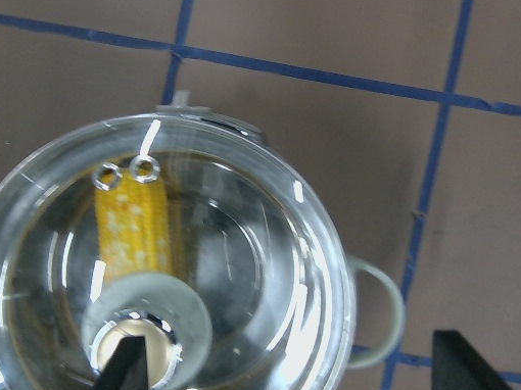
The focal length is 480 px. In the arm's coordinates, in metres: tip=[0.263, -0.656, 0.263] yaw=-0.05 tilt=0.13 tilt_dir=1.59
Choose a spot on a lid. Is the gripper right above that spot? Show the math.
Lid: at (159, 226)
Going straight down, the gripper lands at: (270, 250)
Offset right in the image ≈ -0.080 m
Offset up in the image ≈ 0.024 m
Image right, in the arm's axes = (cos(yaw), sin(yaw)) = (cos(-0.05), sin(-0.05)) = (0.999, -0.050)
Image up, in the arm's axes = (-sin(yaw), cos(yaw)) = (0.050, 0.999)
Move = offset right * image right + offset up * image up = -0.080 * (0.999, -0.050) + 0.024 * (0.050, 0.999) = (-0.079, 0.028) m
Goal = tip + move = (0.263, -0.656) + (-0.079, 0.028) = (0.184, -0.628) m
Length of the move = sqrt((-0.079)^2 + 0.028^2) = 0.084 m
Lined up (within 0.02 m)? 0.084 >= 0.02, so no
